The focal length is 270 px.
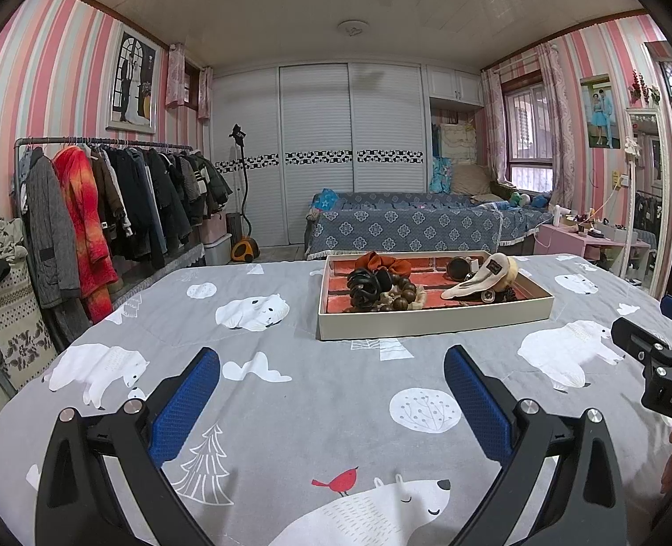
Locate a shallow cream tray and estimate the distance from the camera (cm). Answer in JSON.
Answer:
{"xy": [437, 323], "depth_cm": 30.6}

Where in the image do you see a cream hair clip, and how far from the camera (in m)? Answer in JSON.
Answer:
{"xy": [479, 281], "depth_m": 0.383}

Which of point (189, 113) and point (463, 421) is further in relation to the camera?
point (189, 113)

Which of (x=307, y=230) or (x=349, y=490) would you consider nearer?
(x=349, y=490)

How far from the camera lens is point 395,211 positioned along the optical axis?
63.91 inches

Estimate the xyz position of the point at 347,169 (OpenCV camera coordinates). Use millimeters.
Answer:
(153, -1372, 3445)

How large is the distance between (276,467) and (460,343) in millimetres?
236

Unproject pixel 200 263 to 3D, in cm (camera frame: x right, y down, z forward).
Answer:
(-132.3, -9.8, 245.4)

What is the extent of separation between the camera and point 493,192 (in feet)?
10.514

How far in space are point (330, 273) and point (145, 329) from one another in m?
0.342

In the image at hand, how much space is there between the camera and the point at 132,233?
1179 mm

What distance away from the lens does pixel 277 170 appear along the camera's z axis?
3406 mm

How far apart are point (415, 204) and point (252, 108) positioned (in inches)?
98.41

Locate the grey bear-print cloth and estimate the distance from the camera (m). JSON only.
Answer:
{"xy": [286, 412], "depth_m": 0.209}

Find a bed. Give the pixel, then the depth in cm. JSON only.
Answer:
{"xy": [419, 226], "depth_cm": 165.4}

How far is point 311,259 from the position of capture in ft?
5.404

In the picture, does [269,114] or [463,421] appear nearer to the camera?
[463,421]

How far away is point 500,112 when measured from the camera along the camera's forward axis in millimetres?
2659

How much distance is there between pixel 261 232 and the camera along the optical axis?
3648mm

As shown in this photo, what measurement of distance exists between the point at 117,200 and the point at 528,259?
1670 millimetres

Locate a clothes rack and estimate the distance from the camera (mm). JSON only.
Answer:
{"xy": [109, 213], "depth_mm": 1029}

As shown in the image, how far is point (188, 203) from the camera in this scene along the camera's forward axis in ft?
6.390

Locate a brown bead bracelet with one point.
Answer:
[399, 299]
